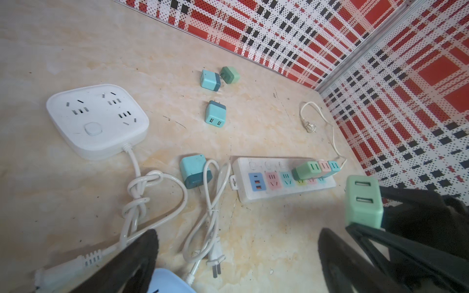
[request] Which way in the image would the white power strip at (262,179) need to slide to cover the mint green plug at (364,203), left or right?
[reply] right
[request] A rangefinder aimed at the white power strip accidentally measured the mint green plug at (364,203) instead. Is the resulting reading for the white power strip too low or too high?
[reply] too low
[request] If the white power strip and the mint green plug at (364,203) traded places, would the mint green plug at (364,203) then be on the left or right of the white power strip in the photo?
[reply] left
